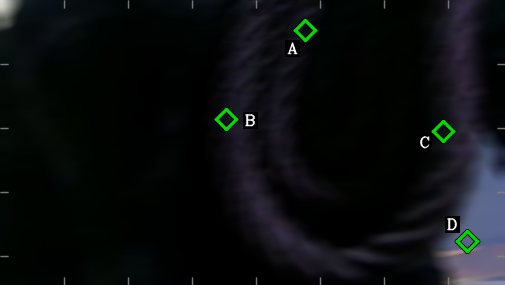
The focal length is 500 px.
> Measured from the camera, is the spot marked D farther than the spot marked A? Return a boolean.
true
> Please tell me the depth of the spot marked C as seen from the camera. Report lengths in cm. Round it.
7 cm
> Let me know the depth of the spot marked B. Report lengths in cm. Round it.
8 cm
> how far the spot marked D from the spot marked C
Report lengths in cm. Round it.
35 cm
